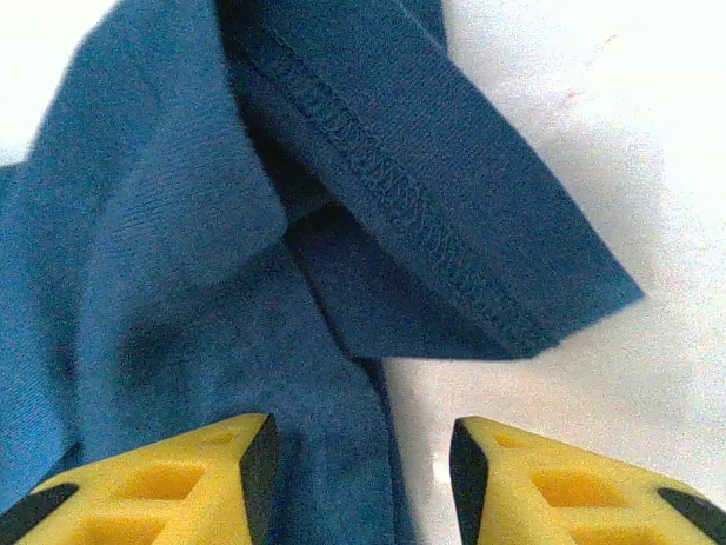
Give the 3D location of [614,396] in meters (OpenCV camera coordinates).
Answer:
(0.055, 0.027, 0.101)

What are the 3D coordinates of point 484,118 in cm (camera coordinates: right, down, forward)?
(2.3, -3.0, 8.9)

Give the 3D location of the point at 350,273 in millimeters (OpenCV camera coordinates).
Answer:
(-3, 0, 110)

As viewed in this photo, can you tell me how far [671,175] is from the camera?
0.295 ft

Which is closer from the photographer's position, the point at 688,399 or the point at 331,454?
the point at 688,399

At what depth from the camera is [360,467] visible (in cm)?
12.1

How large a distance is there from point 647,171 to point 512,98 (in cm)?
3.1

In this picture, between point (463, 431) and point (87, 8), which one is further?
point (87, 8)

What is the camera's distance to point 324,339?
0.118m

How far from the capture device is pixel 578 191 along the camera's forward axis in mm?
97

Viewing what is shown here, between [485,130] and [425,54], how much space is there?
0.72 inches

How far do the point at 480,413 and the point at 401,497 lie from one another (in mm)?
33

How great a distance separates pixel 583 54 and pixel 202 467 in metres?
0.103

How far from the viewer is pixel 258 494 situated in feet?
0.267

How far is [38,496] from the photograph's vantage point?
0.199ft

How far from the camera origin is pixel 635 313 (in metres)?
0.096

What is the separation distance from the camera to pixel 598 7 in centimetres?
9.0

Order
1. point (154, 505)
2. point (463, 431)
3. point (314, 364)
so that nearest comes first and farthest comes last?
point (154, 505) < point (463, 431) < point (314, 364)

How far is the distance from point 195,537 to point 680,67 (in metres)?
0.111

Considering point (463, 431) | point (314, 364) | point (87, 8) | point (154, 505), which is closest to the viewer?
point (154, 505)

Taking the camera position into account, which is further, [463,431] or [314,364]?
[314,364]

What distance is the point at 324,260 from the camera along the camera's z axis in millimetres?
112

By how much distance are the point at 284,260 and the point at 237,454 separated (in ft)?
0.174
